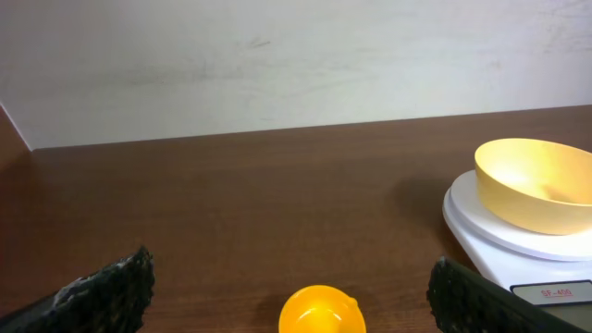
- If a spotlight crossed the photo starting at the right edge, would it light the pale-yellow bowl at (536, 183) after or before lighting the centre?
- Before
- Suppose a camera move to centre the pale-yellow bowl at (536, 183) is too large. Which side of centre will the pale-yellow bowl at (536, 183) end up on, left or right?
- Left
